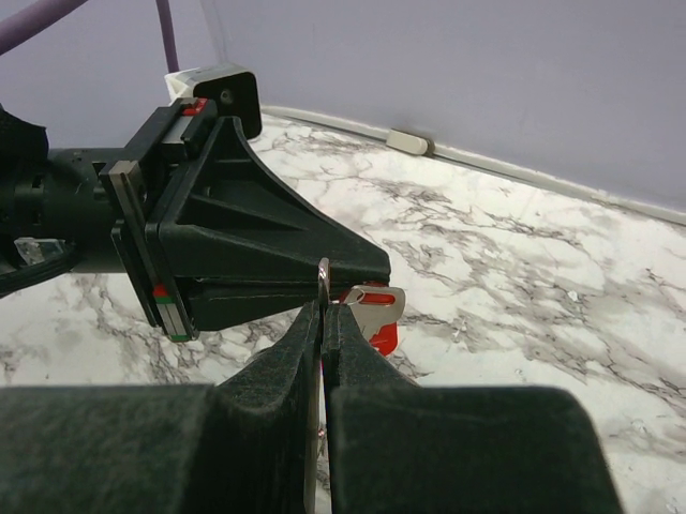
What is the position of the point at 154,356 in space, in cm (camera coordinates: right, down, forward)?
(-17.4, 8.9, 38.4)

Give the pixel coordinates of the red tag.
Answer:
[385,338]

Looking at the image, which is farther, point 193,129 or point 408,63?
point 408,63

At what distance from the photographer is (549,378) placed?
1.098ft

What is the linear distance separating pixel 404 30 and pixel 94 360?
496 millimetres

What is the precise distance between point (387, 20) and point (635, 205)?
360 mm

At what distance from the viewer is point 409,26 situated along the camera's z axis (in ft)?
1.648

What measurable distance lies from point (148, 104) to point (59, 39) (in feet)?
0.453

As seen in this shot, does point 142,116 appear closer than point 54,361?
No

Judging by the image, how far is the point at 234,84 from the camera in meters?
0.241

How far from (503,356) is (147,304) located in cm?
28.9

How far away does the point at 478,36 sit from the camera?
46.6 cm

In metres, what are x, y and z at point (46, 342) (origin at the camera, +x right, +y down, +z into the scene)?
(-0.291, 0.081, 0.407)

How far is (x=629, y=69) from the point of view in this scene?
0.406m

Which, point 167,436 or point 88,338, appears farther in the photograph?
point 88,338

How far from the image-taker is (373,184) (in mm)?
531

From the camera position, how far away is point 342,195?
52.1cm

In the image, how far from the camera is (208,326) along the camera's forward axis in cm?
17.3
